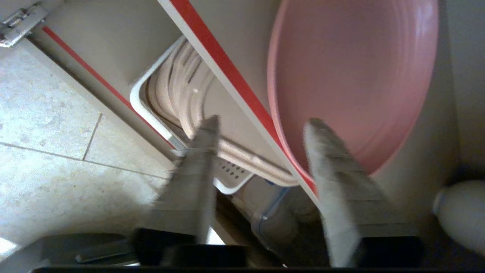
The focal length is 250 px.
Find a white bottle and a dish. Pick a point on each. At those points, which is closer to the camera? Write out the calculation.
White bottle: pixel (460, 216), depth ≈ 37.5 cm
Dish: pixel (352, 76), depth ≈ 21.5 cm
Depths: 21.5 < 37.5
Answer: dish
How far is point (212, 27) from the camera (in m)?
0.143
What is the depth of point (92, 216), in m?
0.594
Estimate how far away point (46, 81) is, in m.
0.480
